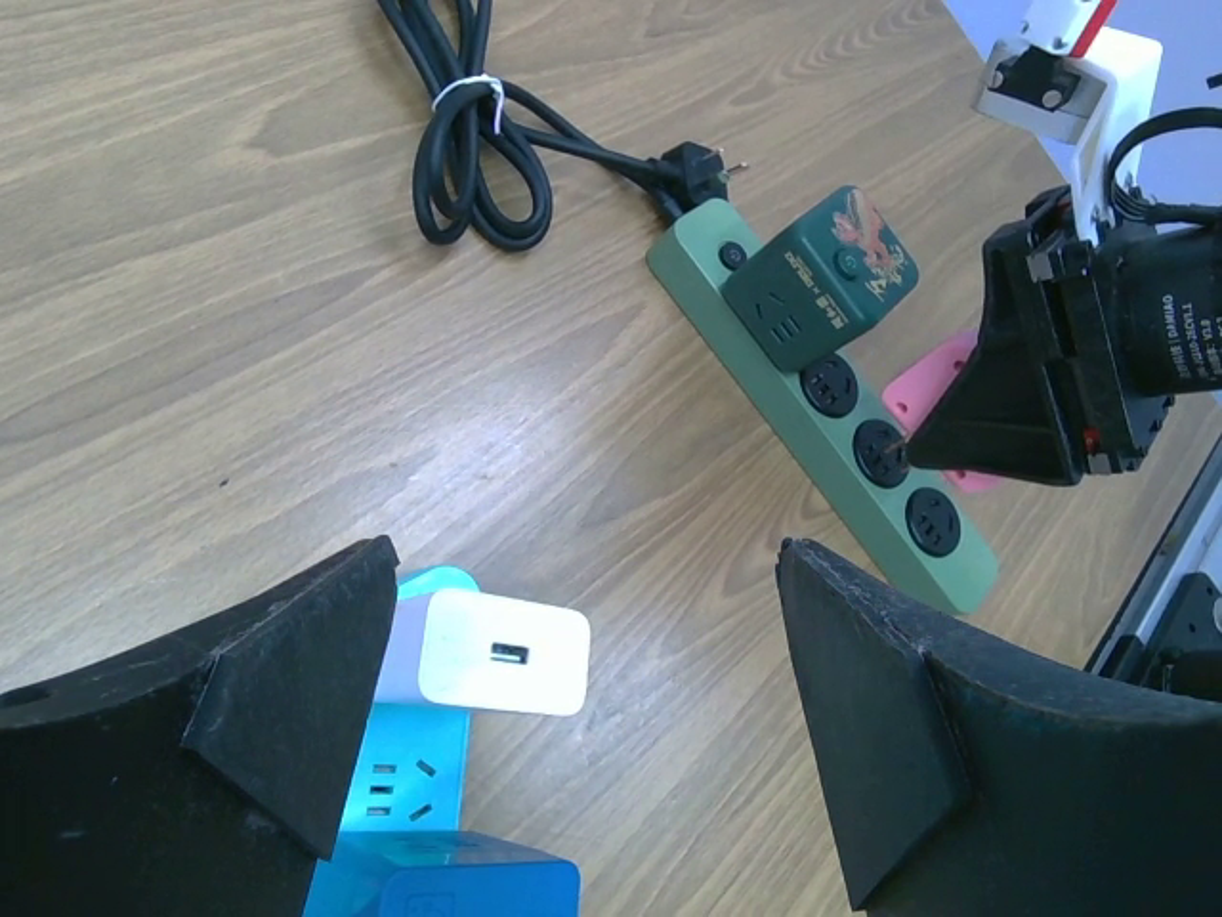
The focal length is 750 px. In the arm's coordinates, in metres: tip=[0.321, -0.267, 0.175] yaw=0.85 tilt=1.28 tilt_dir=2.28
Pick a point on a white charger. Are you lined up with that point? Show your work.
White charger: at (478, 650)
Going straight down, the gripper lands at: (491, 610)
Error right in the image ~ -0.003 m
Error up in the image ~ -0.012 m
Image right, in the arm's axes = (cos(yaw), sin(yaw)) = (cos(0.85), sin(0.85)) = (0.660, 0.751)
Image up, in the arm's axes = (-sin(yaw), cos(yaw)) = (-0.751, 0.660)
Move = error right * image right + error up * image up = -0.003 * (0.660, 0.751) + (-0.012) * (-0.751, 0.660) = (0.007, -0.010) m
Goal = tip + move = (0.321, -0.267) + (0.007, -0.010) = (0.328, -0.277) m
Length of the move = sqrt(0.007**2 + (-0.010)**2) = 0.012 m
Lined up (within 0.02 m)? 0.012 < 0.02, so yes
